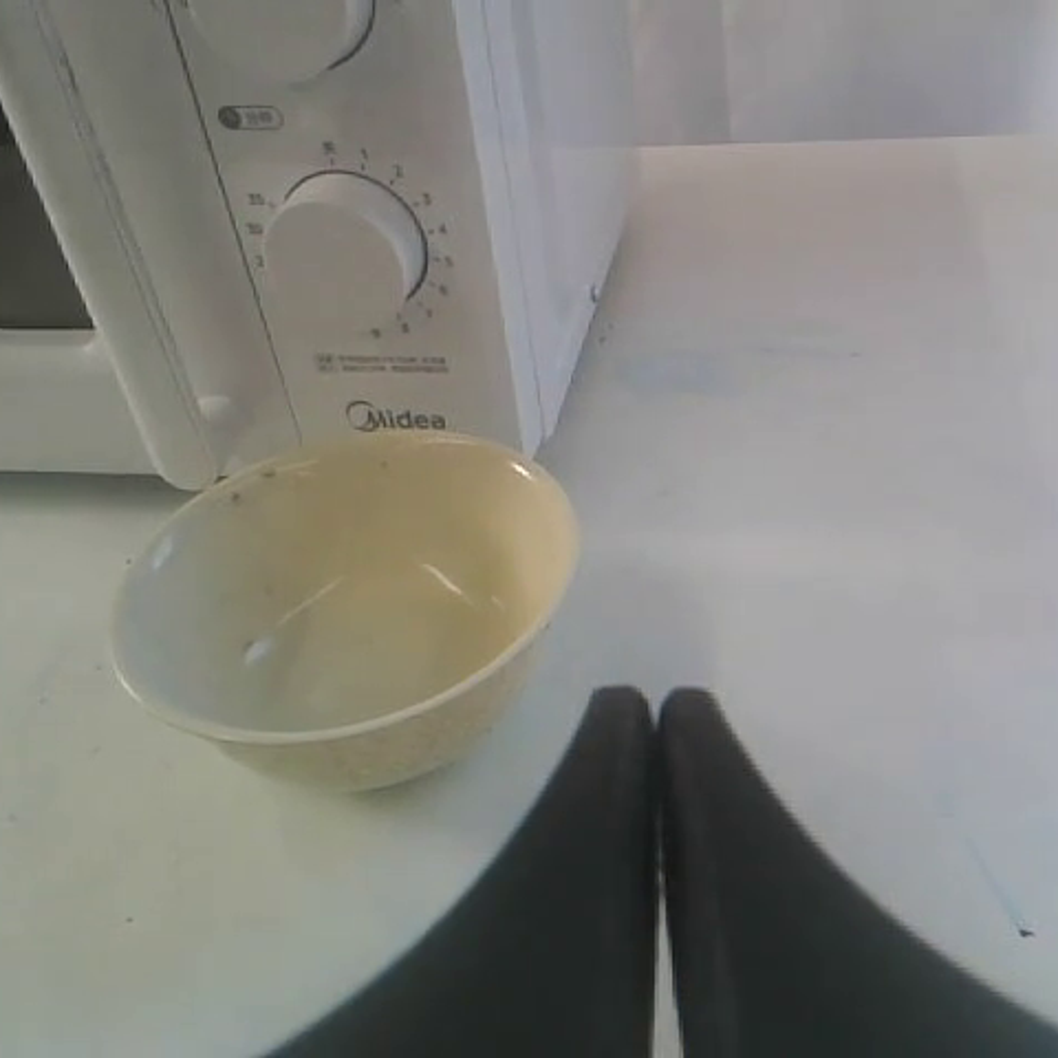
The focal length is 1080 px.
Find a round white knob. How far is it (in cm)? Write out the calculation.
Location: (287, 42)
Edge pixels: (210, 41), (360, 41)
Size in pixels = 360 - 210 = 150 px
Actual size: about 4.0 cm
Depth = focal length * actual size / size in pixels = 1080 * 4.0 / 150 = 28.8 cm
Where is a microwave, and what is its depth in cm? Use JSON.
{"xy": [243, 230], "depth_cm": 33.6}
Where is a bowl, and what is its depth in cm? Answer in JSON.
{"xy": [336, 616], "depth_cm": 35.7}
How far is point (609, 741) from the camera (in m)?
0.101
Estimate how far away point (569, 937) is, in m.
0.070
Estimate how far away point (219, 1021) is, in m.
0.254
